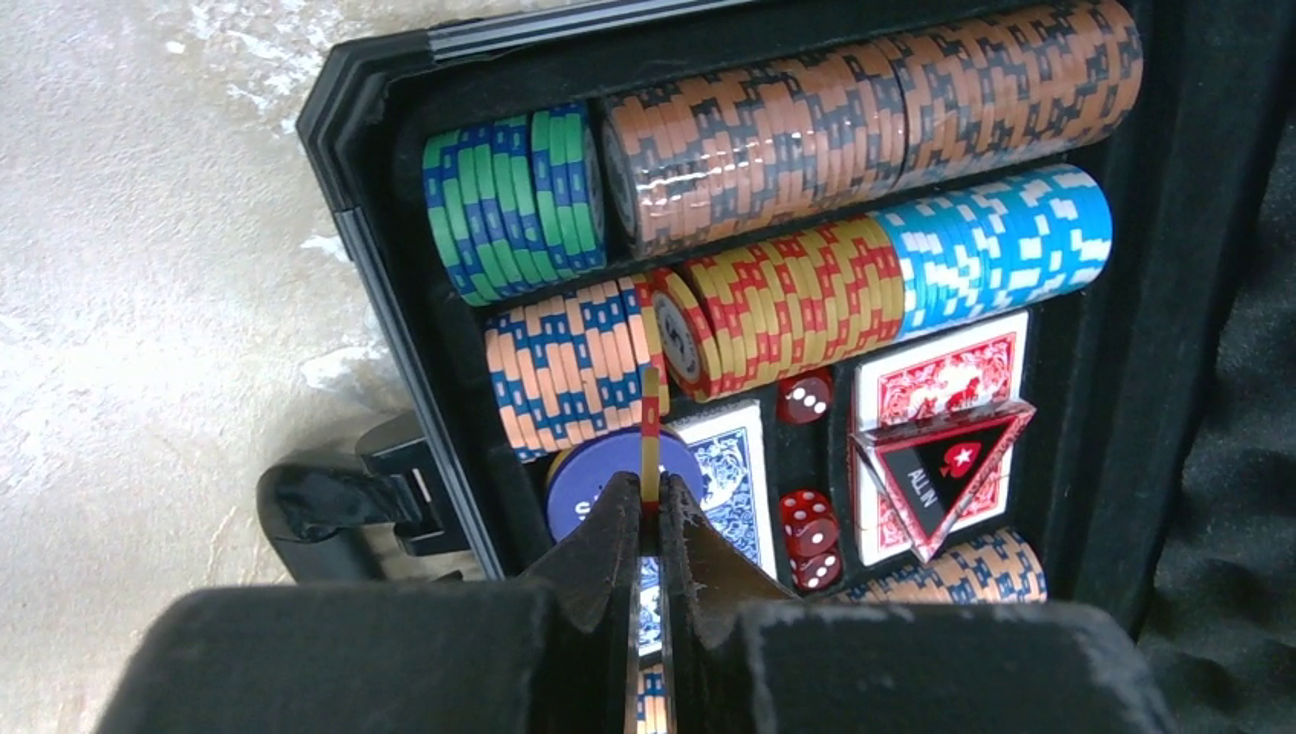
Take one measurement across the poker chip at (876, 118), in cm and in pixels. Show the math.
Actual span: about 3.6 cm
Edge pixels: (858, 43), (894, 190)
Apparent span = sqrt((894 - 858)^2 + (190 - 43)^2) = 151 px
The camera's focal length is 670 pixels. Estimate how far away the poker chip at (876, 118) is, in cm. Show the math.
Distance = focal length * actual span / apparent span = 670 * 3.6 / 151 = 16.0 cm
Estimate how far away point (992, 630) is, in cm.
3.2
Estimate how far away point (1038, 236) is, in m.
0.18
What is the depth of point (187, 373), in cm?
17.6
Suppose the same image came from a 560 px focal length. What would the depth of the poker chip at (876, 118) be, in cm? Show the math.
Distance = focal length * actual span / apparent span = 560 * 3.6 / 151 = 13.4 cm
